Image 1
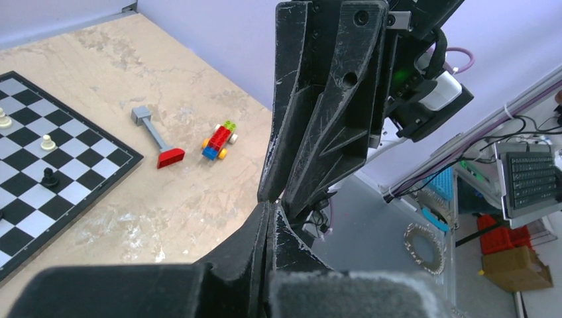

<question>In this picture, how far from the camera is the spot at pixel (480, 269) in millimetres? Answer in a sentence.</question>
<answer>The camera depth at the spot at pixel (480, 269) is 2395 millimetres.</answer>
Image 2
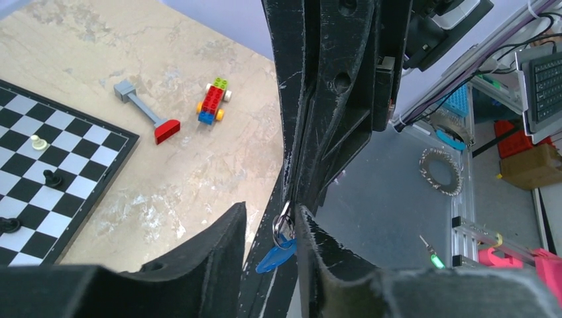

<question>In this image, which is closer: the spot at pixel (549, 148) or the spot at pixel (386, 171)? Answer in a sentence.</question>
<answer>Of the spot at pixel (549, 148) and the spot at pixel (386, 171), nearest the camera position is the spot at pixel (386, 171).</answer>
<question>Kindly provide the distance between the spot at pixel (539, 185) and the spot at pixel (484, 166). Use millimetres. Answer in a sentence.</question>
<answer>Between the spot at pixel (539, 185) and the spot at pixel (484, 166), the distance is 465 millimetres.</answer>
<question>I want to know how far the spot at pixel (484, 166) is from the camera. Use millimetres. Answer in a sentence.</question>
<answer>From the lens, the spot at pixel (484, 166) is about 2384 millimetres away.</answer>
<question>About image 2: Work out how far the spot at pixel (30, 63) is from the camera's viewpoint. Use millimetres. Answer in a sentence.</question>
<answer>In camera coordinates, the spot at pixel (30, 63) has a depth of 602 millimetres.</answer>
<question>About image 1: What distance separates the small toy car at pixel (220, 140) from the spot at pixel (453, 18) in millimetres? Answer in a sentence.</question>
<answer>As the crow flies, the small toy car at pixel (220, 140) to the spot at pixel (453, 18) is 592 millimetres.</answer>
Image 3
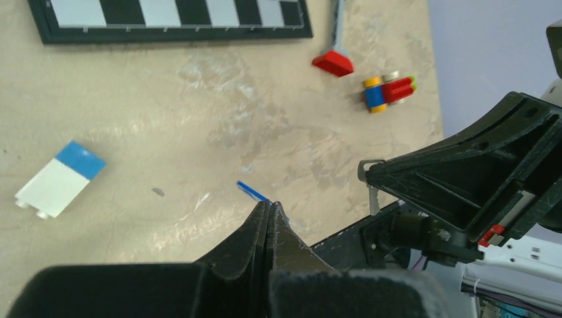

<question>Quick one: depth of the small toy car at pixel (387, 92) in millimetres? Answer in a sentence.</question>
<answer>The distance from the camera to the small toy car at pixel (387, 92) is 464 millimetres.</answer>
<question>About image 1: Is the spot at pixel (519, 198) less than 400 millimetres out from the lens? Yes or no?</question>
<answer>No</answer>
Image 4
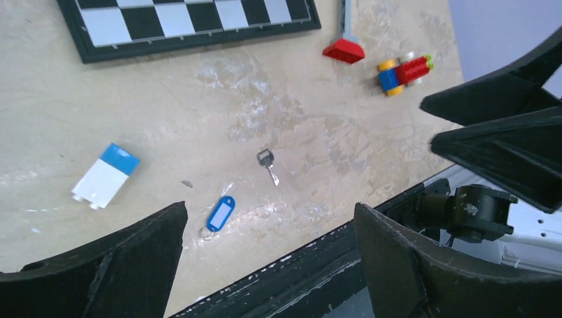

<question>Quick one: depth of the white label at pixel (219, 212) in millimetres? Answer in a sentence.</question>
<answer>The distance between the lens and the white label at pixel (219, 212) is 358 millimetres.</answer>
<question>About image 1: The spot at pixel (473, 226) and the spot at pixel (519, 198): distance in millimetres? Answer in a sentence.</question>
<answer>The distance separating the spot at pixel (473, 226) and the spot at pixel (519, 198) is roughly 2279 millimetres.</answer>
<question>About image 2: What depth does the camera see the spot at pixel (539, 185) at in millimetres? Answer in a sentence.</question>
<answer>The image puts the spot at pixel (539, 185) at a depth of 2347 millimetres.</answer>
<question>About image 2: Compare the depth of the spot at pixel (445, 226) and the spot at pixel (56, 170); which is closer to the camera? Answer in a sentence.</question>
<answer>Between the spot at pixel (445, 226) and the spot at pixel (56, 170), the one that comes first in depth is the spot at pixel (56, 170).</answer>
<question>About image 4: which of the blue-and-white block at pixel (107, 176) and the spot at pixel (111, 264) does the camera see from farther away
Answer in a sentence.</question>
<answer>Comparing the spot at pixel (111, 264) and the blue-and-white block at pixel (107, 176), the more distant object is the blue-and-white block at pixel (107, 176).</answer>
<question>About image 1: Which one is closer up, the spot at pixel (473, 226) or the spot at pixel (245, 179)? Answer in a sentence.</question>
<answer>Out of the spot at pixel (473, 226) and the spot at pixel (245, 179), closest to the camera is the spot at pixel (245, 179).</answer>
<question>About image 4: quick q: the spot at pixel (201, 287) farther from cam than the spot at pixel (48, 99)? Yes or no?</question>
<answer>Yes</answer>
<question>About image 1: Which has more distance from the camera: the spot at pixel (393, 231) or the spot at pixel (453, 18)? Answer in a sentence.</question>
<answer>Of the spot at pixel (453, 18) and the spot at pixel (393, 231), the more distant from the viewpoint is the spot at pixel (393, 231).</answer>
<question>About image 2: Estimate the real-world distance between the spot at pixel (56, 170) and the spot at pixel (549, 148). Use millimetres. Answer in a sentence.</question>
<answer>The spot at pixel (549, 148) lies at a distance from the spot at pixel (56, 170) of about 3018 millimetres.</answer>
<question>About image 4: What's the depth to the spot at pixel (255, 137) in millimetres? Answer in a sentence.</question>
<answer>The spot at pixel (255, 137) has a depth from the camera of 393 millimetres.</answer>
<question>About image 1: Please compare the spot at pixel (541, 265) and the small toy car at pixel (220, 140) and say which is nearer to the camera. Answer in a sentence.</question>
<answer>Of the spot at pixel (541, 265) and the small toy car at pixel (220, 140), the lower depth value goes to the small toy car at pixel (220, 140).</answer>
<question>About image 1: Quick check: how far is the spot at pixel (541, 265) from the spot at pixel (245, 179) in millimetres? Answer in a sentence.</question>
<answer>From the spot at pixel (541, 265) to the spot at pixel (245, 179) it is 2757 millimetres.</answer>
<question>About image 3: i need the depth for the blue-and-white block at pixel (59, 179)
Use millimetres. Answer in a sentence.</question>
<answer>The distance between the lens and the blue-and-white block at pixel (59, 179) is 232 millimetres.</answer>
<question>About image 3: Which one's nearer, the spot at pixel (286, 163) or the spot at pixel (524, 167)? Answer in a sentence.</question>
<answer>Looking at the spot at pixel (286, 163) and the spot at pixel (524, 167), what sits nearer the lens is the spot at pixel (524, 167).</answer>
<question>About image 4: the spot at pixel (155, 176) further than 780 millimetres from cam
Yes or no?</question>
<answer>No</answer>
